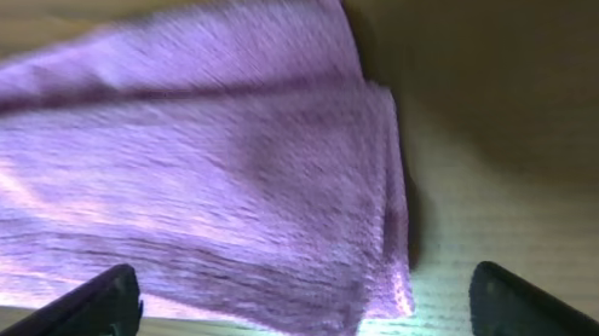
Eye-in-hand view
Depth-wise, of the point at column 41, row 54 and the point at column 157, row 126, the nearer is the point at column 157, row 126.
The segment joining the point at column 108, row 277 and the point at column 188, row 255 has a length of 2.9 in.
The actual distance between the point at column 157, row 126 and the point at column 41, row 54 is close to 3.1 in.
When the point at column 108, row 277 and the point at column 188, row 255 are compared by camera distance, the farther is the point at column 188, row 255.
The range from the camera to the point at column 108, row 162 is 6.4 in.
